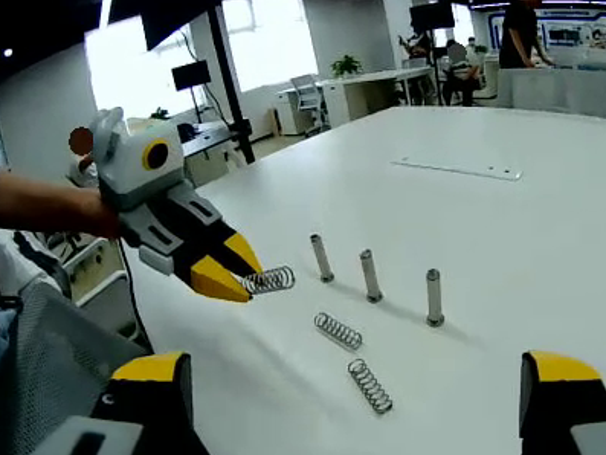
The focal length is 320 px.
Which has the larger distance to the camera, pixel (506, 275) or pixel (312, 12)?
Pixel (312, 12).
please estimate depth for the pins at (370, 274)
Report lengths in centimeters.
Roughly 31.1 centimetres from the viewpoint.
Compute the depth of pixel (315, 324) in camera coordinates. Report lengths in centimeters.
Around 32.0 centimetres.
